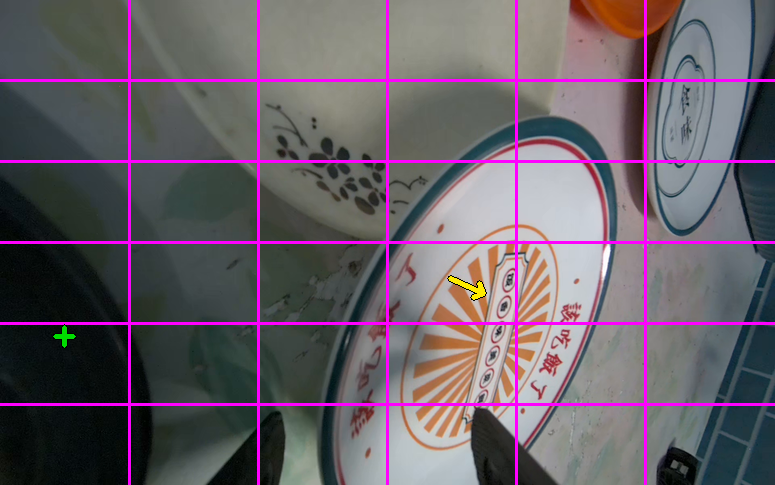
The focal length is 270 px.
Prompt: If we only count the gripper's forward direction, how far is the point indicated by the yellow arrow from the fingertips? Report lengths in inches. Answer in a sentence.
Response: In the pointing direction, the distance still to close between the jaws and the point indicated by the yellow arrow is 1.6 in.

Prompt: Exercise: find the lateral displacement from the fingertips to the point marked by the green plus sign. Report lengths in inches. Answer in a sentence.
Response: With respect to the gripper tips, the lateral displacement of the point marked by the green plus sign is 2.7 in to the left.

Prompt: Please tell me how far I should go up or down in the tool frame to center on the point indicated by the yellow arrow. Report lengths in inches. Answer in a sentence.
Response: The gripper's vertical error to the point indicated by the yellow arrow, expressed in its own frame, is 0.9 in up.

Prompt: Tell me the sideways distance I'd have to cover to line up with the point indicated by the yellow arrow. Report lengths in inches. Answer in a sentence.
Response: Measured left/right from the fingertips, the point indicated by the yellow arrow sits 1.9 in to the right.

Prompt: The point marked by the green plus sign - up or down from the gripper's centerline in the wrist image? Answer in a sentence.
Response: Per the wrist feed, pointing the jaws at the point marked by the green plus sign needs a move up.

